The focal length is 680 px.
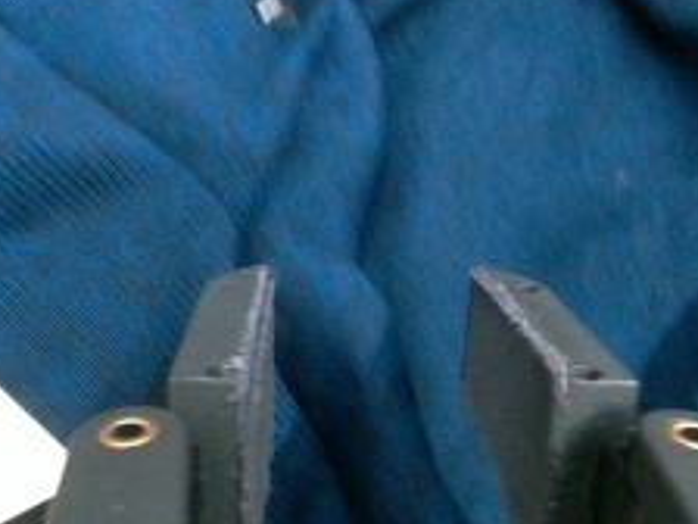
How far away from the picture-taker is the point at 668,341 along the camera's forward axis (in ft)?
0.517

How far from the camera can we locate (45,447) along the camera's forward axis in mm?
116

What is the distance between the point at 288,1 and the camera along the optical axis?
0.596ft

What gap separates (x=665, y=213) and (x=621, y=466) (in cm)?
11.8

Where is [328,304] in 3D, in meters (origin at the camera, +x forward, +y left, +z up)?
(0.130, 0.004, -0.008)

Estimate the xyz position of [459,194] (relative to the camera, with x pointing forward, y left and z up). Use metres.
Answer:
(0.168, -0.027, 0.016)

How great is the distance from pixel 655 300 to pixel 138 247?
0.119 metres

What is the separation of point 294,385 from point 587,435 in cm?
6.5

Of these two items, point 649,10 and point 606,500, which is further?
point 649,10

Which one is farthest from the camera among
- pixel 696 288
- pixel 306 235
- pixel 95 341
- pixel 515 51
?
pixel 515 51

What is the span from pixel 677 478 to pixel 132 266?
0.330 ft

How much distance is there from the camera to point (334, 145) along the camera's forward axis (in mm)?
162

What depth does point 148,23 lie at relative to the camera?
0.168 m

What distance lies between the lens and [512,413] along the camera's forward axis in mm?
87

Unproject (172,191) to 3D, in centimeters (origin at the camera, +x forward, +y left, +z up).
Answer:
(14.2, 3.7, 1.5)

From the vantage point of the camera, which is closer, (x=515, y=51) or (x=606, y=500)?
(x=606, y=500)

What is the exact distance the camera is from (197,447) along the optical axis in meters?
0.072

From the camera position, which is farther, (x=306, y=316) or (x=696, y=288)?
(x=696, y=288)

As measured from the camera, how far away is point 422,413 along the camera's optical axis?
13.3 centimetres

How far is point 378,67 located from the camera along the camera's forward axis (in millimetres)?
176

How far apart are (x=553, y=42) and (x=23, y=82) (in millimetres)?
140

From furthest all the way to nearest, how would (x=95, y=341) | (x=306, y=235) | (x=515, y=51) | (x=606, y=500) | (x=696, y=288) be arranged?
(x=515, y=51), (x=696, y=288), (x=306, y=235), (x=95, y=341), (x=606, y=500)

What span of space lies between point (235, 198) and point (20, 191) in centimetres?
4.4
